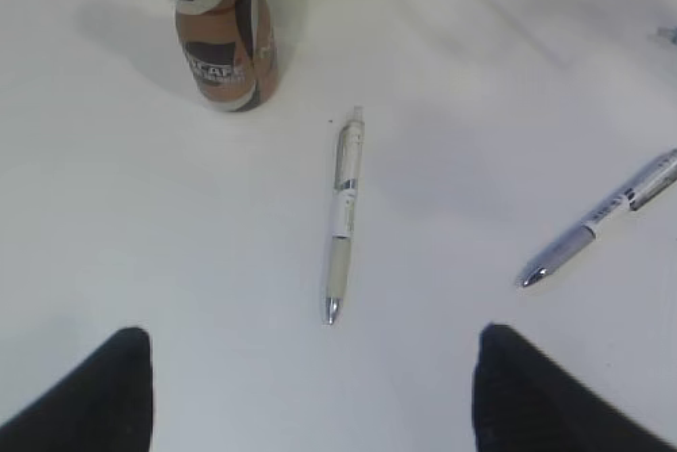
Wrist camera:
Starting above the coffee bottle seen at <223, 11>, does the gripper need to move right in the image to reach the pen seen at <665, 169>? yes
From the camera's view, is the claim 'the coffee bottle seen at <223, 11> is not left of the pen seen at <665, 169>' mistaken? yes
